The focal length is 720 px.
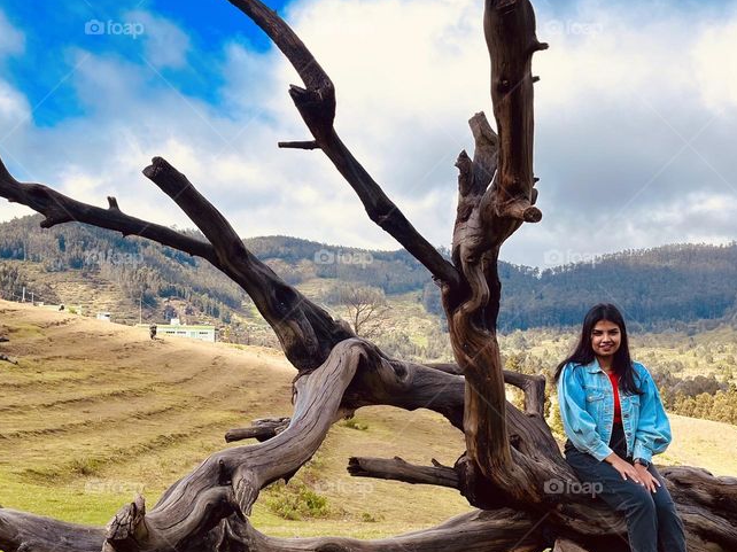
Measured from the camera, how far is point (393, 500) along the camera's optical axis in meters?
26.8

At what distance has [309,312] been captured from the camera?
7.91 m

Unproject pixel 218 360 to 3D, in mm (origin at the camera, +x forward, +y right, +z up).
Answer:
(66605, -14209, -8058)

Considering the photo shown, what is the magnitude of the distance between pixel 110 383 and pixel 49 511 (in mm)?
36136

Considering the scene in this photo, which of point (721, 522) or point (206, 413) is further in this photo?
point (206, 413)

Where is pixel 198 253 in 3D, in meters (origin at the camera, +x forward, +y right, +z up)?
(6.99, -1.68, 0.22)

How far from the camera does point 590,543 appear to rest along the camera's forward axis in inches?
323

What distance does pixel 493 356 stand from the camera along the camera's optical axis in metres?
6.53

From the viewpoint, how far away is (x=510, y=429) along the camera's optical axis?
8.23 meters

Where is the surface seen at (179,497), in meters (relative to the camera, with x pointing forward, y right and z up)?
(5.40, -1.47, -1.73)

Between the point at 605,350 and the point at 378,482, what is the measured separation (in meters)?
23.7

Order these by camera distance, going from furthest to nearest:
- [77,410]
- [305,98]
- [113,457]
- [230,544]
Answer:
[77,410], [113,457], [230,544], [305,98]

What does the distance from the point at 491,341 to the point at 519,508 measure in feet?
9.84

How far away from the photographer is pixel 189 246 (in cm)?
701

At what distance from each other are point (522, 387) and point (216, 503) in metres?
5.17

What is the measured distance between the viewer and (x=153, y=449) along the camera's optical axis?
1350 inches

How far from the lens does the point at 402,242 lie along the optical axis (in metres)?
5.49

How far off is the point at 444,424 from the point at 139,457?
84.8 feet

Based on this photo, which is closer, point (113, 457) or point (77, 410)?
point (113, 457)

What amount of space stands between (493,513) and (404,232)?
183 inches

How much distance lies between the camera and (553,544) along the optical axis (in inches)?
326

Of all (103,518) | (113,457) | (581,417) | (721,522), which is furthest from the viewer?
(113,457)

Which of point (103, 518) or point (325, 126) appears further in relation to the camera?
point (103, 518)
